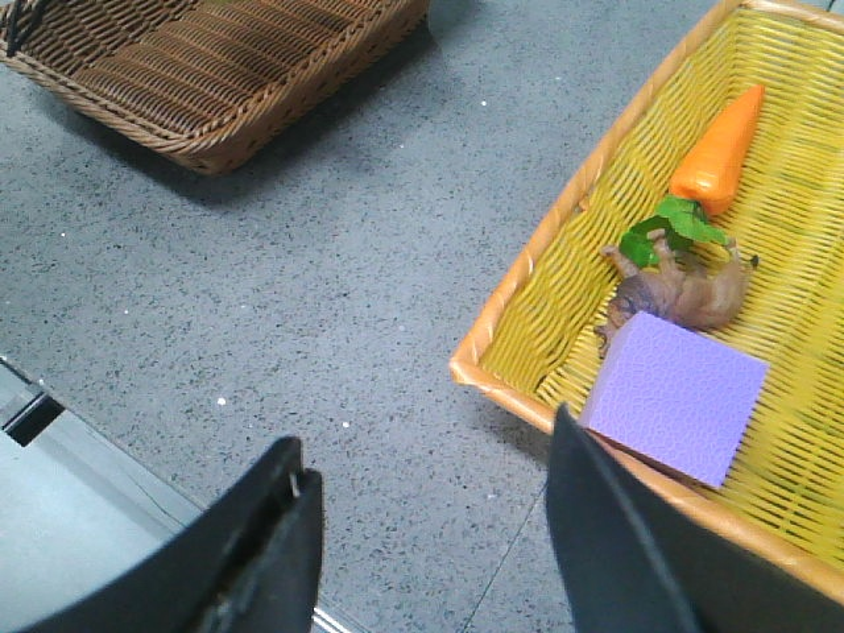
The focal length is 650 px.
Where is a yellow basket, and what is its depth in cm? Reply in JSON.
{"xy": [529, 352], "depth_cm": 35.3}
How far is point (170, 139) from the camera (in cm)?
40.7
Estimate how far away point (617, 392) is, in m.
0.293
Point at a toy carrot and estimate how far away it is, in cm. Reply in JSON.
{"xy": [707, 174], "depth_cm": 41.5}
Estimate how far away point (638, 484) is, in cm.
9.1
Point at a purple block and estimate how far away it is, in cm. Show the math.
Position in the image: (675, 394)
Endpoints: (648, 456), (700, 335)
Span in pixels = √((700 - 648)² + (456 - 335)²) = 132 px
Real span ≈ 5.9 cm
Distance = focal length × real span / span in pixels = 650 × 5.9 / 132 = 29.1 cm
